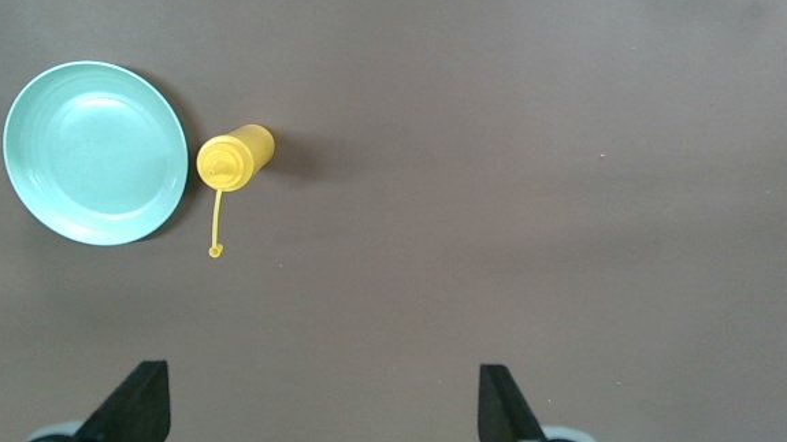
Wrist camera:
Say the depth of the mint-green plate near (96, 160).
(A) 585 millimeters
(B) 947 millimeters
A
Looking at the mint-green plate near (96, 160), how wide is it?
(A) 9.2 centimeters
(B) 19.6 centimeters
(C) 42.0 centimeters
B
